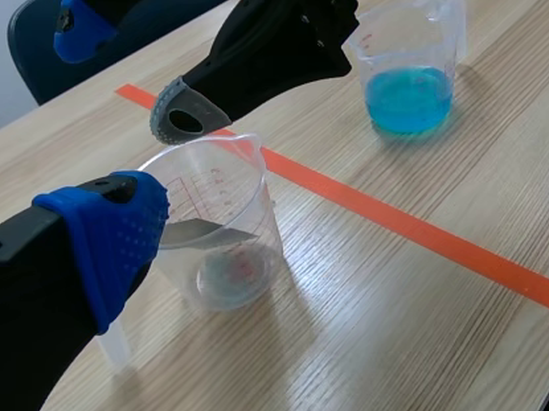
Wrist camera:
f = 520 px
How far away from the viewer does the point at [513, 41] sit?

50.5 centimetres

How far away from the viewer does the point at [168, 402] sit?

32.2 centimetres

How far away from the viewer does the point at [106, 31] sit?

29.9 centimetres

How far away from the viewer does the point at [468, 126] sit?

42.8 centimetres

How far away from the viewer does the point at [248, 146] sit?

34.0 centimetres

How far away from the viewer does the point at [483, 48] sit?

50.8 centimetres

